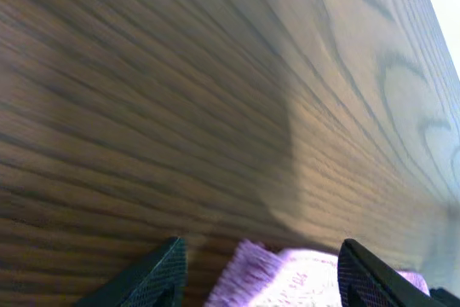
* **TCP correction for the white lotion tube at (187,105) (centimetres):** no white lotion tube visible
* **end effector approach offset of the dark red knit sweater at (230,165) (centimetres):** no dark red knit sweater in view
